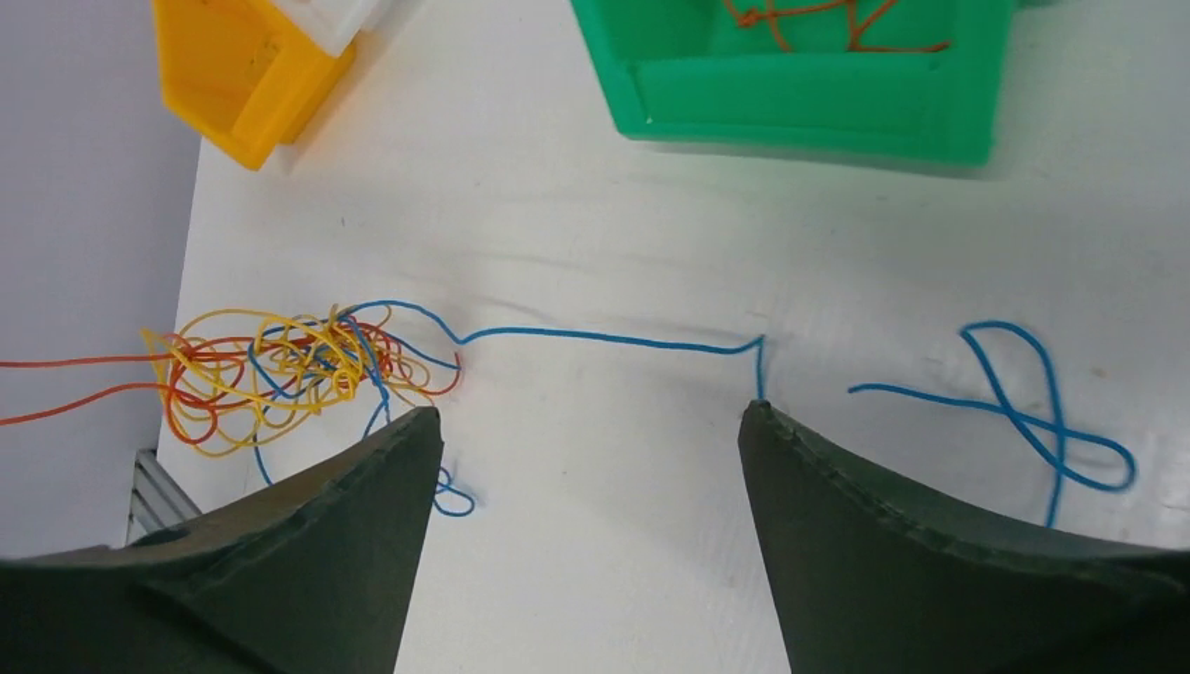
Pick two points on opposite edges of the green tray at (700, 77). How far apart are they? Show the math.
Physical span ≈ 11.8 cm
Edge pixels: (601, 82), (998, 82)
Apparent span = 998 - 601 = 397 px
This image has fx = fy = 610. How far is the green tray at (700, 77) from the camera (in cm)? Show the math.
Depth = focal length × physical span / apparent span = 610 × 11.8 / 397 = 18.1 cm
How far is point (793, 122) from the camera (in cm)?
18.0
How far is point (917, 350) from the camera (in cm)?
18.9
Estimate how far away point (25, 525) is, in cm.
60.9
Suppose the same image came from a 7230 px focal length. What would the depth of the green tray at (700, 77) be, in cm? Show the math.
Depth = focal length × physical span / apparent span = 7230 × 11.8 / 397 = 214.9 cm
